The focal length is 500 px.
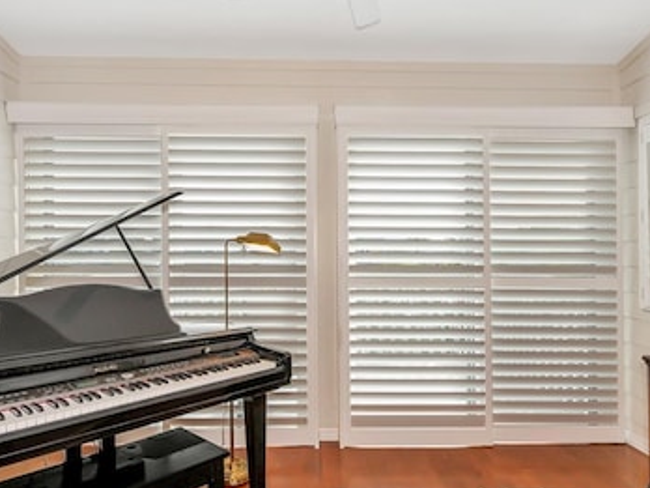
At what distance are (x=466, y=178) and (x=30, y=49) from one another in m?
3.03

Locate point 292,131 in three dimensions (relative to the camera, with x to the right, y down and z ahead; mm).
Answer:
(-220, -749, 3323)

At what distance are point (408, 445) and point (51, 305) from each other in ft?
7.84

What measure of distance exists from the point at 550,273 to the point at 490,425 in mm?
1093

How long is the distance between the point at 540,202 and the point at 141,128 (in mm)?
2720

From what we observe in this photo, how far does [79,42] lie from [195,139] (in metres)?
0.97

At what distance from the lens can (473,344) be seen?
11.0 ft

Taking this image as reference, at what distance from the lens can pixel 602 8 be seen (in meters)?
2.97

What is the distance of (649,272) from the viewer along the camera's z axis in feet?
10.7

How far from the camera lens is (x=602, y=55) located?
3.43m

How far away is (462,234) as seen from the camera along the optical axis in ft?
11.0

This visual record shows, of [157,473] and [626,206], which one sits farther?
[626,206]

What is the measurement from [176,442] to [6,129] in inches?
95.2

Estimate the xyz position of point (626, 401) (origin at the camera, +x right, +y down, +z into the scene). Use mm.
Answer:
(2061, 1071, 3430)

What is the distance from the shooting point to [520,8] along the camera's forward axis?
2961 mm

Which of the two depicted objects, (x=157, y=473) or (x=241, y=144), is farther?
(x=241, y=144)

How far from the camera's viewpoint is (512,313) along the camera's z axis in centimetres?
337

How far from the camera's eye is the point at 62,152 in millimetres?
3278

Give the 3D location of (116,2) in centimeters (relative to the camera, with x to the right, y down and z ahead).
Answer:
(-121, -140, 287)

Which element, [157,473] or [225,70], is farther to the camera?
[225,70]

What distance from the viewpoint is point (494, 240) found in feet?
11.0
